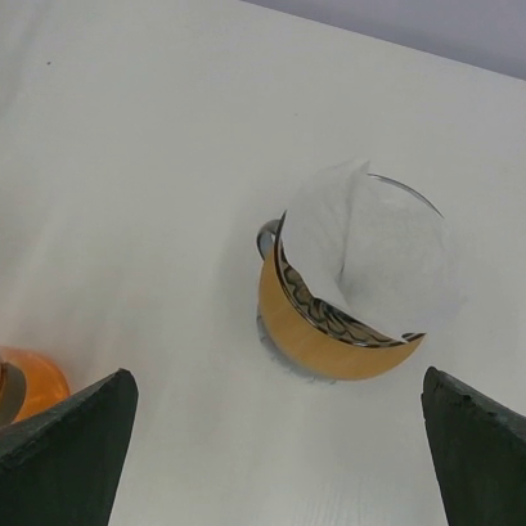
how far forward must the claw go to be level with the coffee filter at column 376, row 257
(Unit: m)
0.153
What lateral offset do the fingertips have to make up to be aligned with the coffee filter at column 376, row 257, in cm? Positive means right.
5.8
